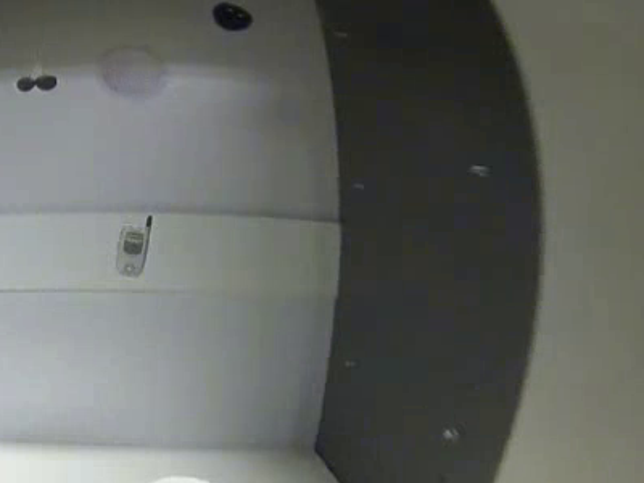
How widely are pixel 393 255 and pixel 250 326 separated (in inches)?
6.33

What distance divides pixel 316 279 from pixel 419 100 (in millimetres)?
217

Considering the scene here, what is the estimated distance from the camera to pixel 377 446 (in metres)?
0.358

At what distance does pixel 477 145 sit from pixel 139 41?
0.323 metres

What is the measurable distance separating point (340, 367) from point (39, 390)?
10.63 inches

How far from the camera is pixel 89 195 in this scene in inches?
16.64

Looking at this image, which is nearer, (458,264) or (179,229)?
(458,264)

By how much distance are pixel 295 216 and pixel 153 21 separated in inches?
9.73

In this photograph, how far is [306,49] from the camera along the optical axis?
499mm

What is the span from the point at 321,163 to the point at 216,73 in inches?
5.15

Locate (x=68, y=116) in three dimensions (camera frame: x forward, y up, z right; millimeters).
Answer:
(421, 137, -204)

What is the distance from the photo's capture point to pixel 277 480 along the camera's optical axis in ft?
1.292

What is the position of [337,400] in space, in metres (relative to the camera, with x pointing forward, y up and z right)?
(0.447, -0.153, 0.018)

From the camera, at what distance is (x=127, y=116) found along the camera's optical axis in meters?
0.440

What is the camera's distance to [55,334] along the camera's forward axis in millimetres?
403

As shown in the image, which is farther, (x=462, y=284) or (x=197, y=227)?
(x=197, y=227)

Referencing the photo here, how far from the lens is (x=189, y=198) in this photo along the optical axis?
452 mm

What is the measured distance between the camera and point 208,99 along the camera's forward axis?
465mm

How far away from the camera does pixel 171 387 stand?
1.432ft

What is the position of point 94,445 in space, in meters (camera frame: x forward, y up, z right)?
(0.406, -0.209, -0.199)
